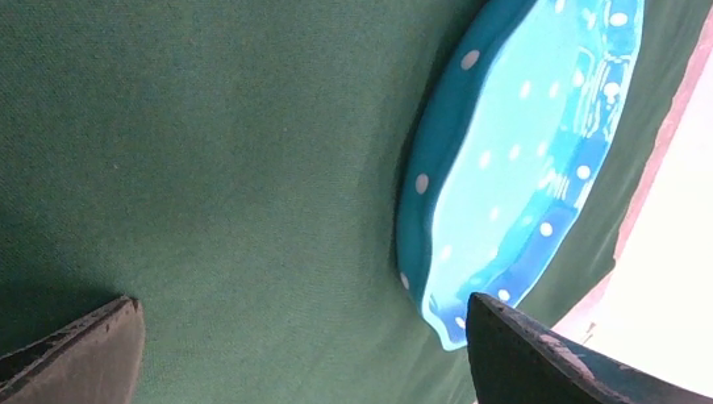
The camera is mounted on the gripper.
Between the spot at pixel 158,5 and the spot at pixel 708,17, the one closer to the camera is the spot at pixel 158,5.
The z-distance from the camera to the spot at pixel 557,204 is 35.2 centimeters.
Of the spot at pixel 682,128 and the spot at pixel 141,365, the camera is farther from the spot at pixel 682,128.
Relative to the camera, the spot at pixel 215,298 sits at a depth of 16.3 centimeters.
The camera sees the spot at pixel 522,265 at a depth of 33.9 centimeters.
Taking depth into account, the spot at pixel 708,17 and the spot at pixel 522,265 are 38.8 centimeters apart.
